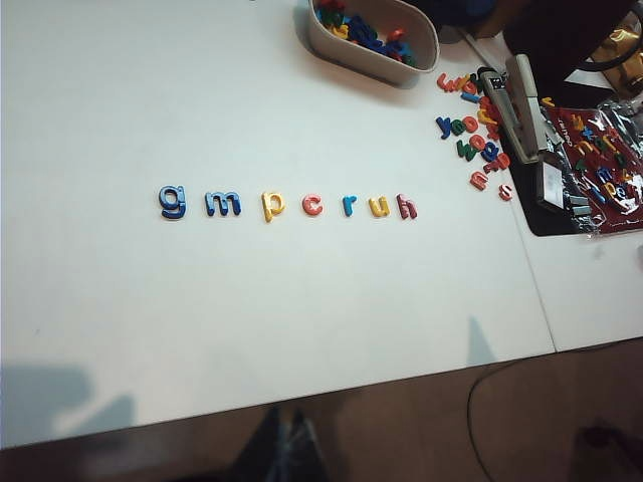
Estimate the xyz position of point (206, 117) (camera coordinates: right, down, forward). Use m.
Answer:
(-0.133, -0.133, 0.491)

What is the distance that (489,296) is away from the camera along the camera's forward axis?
572 millimetres

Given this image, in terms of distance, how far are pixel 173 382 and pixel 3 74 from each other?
32.1 cm

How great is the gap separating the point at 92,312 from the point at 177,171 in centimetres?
15.6

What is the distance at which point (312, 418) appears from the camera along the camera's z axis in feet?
3.824

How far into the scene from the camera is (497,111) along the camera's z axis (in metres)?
0.700

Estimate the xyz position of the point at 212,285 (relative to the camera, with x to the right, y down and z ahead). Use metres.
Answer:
(-0.111, 0.041, 0.431)

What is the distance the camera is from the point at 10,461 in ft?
2.945

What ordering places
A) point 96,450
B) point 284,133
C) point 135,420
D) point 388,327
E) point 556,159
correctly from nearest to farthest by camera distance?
point 135,420, point 388,327, point 284,133, point 556,159, point 96,450

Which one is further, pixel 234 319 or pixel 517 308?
pixel 517 308

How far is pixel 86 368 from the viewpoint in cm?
36.6

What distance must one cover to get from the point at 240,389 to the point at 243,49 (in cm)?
38.5

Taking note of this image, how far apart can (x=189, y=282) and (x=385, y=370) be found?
0.218m

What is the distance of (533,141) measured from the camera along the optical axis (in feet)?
2.199

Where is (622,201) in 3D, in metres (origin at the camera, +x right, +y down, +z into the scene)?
(0.477, -0.067, 0.749)

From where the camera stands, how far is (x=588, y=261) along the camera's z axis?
2.221 feet

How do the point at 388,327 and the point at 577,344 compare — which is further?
the point at 577,344

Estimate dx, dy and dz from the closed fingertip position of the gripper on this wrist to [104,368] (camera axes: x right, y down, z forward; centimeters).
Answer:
(-17.3, 6.4, 27.7)

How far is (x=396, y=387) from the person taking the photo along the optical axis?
1.283 m

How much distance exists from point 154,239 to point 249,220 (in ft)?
0.311

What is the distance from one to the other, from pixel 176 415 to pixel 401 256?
0.292 meters

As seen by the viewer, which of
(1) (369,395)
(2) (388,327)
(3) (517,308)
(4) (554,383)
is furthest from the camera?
(4) (554,383)

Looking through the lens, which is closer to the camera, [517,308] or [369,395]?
[517,308]

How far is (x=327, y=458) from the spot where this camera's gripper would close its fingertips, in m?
1.164

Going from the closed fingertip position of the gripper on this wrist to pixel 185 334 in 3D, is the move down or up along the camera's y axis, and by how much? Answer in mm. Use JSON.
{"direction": "down", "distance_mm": 44}

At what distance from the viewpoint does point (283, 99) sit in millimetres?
544

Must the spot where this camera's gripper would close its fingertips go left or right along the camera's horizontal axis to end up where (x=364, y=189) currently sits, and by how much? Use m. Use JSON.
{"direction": "right", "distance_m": 0.050}
